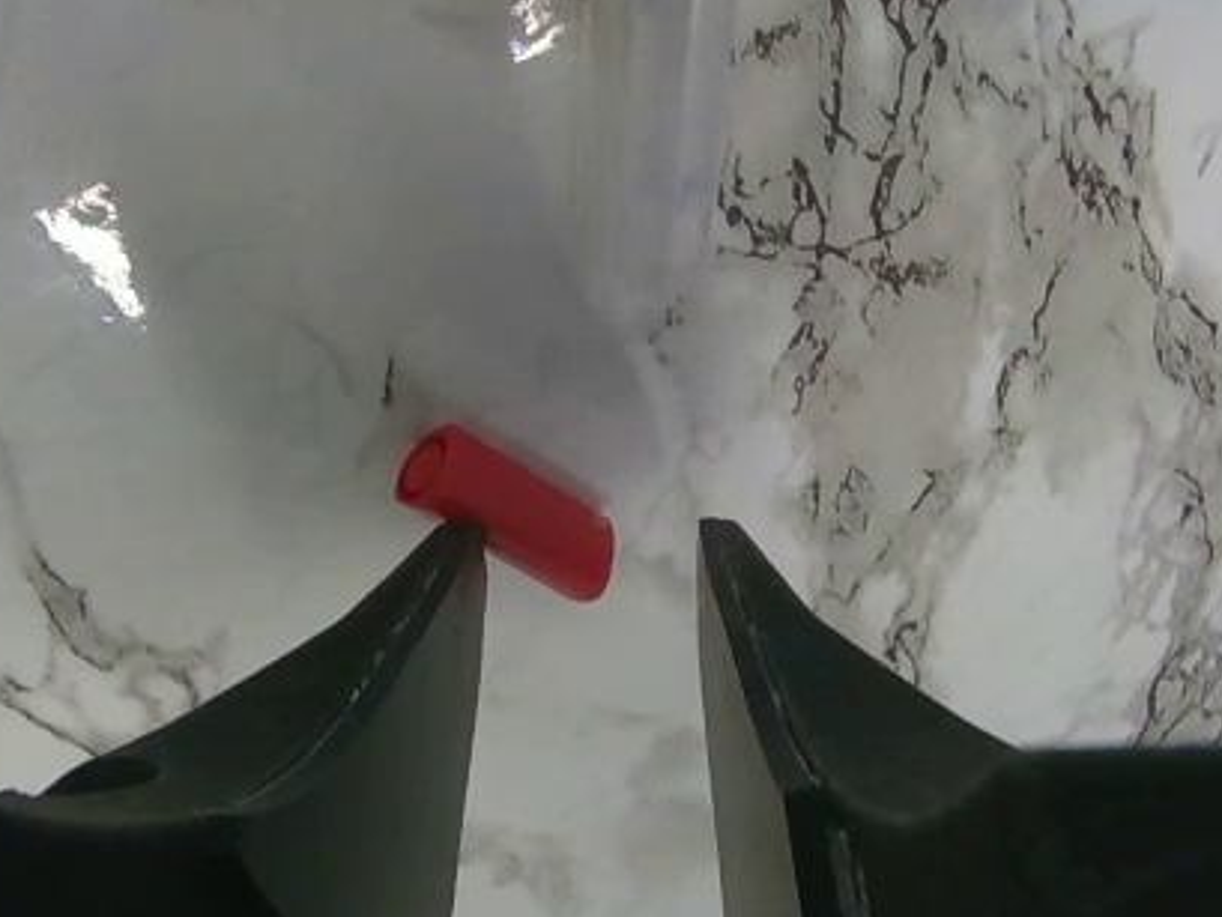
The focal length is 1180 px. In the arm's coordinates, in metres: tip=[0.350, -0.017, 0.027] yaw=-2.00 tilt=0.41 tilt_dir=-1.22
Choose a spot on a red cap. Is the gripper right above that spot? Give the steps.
Red cap: at (455, 476)
Going straight down, the gripper lands at: (559, 476)
Offset right in the picture ≈ -0.014 m
Offset up in the picture ≈ 0.006 m
Picture right, in the arm's axes = (cos(yaw), sin(yaw)) = (cos(-2.00), sin(-2.00)) = (-0.416, -0.909)
Picture up, in the arm's axes = (-sin(yaw), cos(yaw)) = (0.909, -0.416)
Move = offset right × picture right + offset up × picture up = -0.014 × (-0.416, -0.909) + 0.006 × (0.909, -0.416) = (0.011, 0.010) m
New position = tip + move = (0.350, -0.017) + (0.011, 0.010) = (0.361, -0.007) m
Length of the move = √(0.011² + 0.010²) = 0.015 m
Lined up (within 0.02 m)? 0.015 < 0.02, so yes
